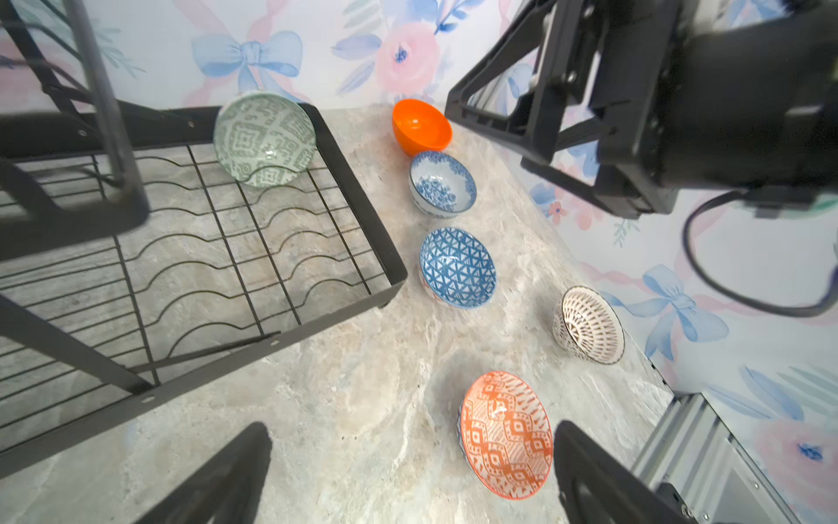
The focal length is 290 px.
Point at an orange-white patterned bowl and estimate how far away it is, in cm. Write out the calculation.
Pixel: (504, 424)
Opposite edges: (463, 450), (548, 421)
Size in pixels = sqrt((548 - 463)^2 + (450 - 421)^2) = 90 px
Physical size: about 10.6 cm
Distance = focal length * physical size / size in pixels = 290 * 10.6 / 90 = 34.2 cm
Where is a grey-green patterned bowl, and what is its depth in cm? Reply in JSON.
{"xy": [263, 135], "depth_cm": 39.8}
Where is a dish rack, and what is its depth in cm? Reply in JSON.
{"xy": [135, 311], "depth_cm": 27.7}
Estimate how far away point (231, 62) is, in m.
0.410
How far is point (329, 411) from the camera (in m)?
0.319
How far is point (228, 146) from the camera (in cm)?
36.8
